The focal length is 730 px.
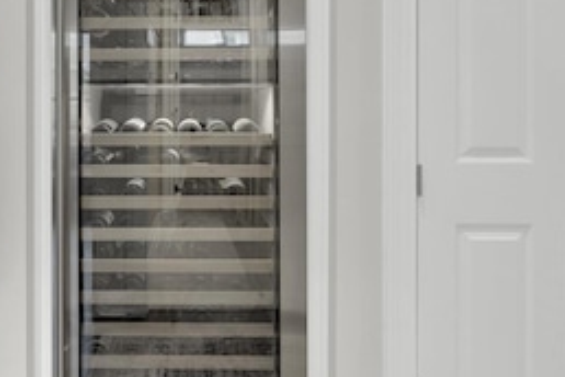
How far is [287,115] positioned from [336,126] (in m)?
0.15

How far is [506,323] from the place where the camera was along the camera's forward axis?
2.26m

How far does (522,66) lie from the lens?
2.18 metres

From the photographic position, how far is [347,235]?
2.18m

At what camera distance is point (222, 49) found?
224 cm

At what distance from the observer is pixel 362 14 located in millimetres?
2115

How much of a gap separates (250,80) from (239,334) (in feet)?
2.59

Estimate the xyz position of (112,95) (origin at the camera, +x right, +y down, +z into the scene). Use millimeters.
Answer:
(-530, -290, 2225)

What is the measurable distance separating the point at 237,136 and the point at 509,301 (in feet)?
2.98

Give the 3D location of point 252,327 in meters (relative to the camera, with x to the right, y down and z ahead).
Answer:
(-0.10, 0.42, 2.35)

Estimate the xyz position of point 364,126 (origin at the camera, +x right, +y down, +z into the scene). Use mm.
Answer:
(228, -185, 2151)

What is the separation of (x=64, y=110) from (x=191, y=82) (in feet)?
1.32

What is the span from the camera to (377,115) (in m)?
2.15

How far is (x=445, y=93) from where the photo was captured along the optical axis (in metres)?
2.16

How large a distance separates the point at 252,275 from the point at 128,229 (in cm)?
41

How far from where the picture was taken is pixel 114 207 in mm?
2242

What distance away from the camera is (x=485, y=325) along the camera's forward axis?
2257mm

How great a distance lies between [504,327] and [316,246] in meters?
0.57
